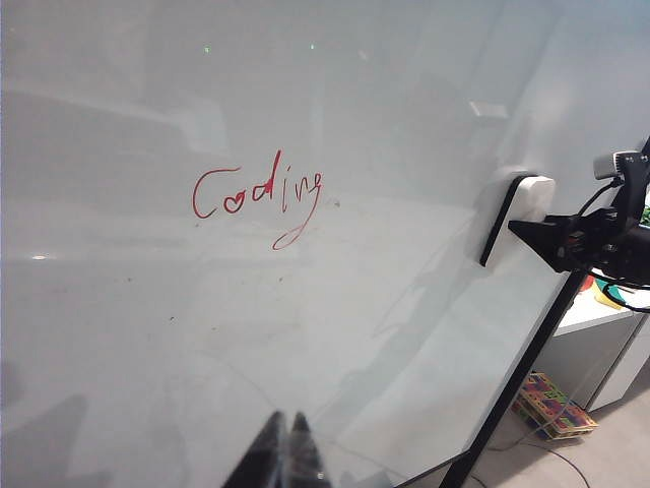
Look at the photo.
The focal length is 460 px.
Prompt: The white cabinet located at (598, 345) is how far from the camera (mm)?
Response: 1619 mm or so.

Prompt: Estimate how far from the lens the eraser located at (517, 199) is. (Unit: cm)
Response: About 52.6 cm from the camera.

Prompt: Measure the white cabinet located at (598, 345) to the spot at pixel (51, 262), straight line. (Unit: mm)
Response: approx 1764 mm

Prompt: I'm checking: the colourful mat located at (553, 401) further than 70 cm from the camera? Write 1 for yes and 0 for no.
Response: 1

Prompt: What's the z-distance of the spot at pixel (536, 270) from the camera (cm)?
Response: The camera is 66.2 cm from the spot at pixel (536, 270).

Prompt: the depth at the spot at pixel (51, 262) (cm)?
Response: I'd estimate 27.6 cm.

